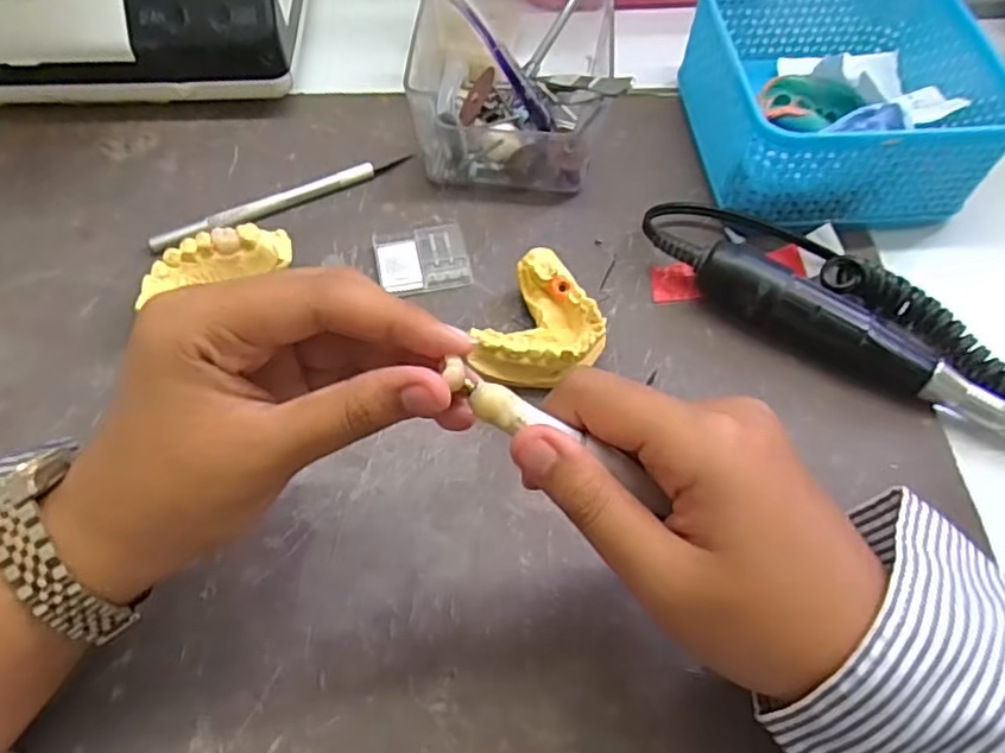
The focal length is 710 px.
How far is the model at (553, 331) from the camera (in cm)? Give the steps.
Opposite edges: (559, 257), (479, 372)
True size ≈ 6.2 cm
Apparent size = √((559 - 479)² + (372 - 257)²) = 140 px
Depth = focal length × true size / apparent size = 710 × 6.2 / 140 = 31.4 cm
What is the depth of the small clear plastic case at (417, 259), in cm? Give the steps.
Opposite edges: (376, 268), (467, 253)
True size ≈ 4.5 cm
Apparent size = √((467 - 376)² + (268 - 253)²) = 92 px
Depth = focal length × true size / apparent size = 710 × 4.5 / 92 = 34.7 cm
